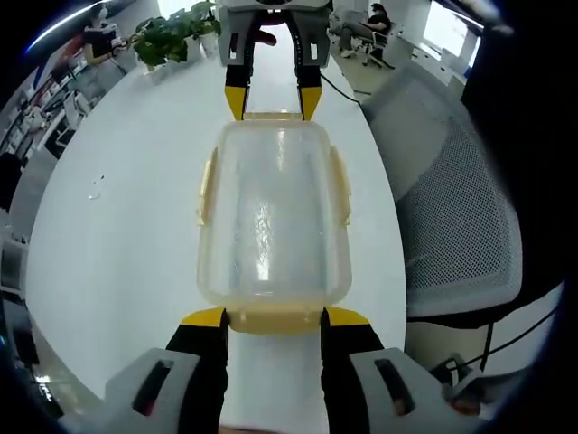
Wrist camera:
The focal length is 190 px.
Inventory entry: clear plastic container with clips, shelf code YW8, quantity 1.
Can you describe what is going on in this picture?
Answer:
Grippers hold a translucent plastic container with pale yellowish clips over a white table in an office-like room, with plants, a mesh chair and people in the background.
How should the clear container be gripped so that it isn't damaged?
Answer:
Gently, by opposite ends, without squeezing hard.
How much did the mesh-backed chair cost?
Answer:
The photo doesn't show what the chair cost, so I can't tell.
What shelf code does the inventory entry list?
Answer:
Shelf code YW8.
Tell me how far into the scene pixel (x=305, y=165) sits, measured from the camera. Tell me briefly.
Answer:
Close to 0.150 meters.
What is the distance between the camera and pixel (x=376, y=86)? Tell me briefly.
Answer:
Depth: 1.812 meters.
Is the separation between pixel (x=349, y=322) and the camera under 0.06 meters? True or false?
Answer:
False
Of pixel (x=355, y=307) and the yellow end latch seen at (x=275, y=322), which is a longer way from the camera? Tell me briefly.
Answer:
Pixel (x=355, y=307), I'd say.
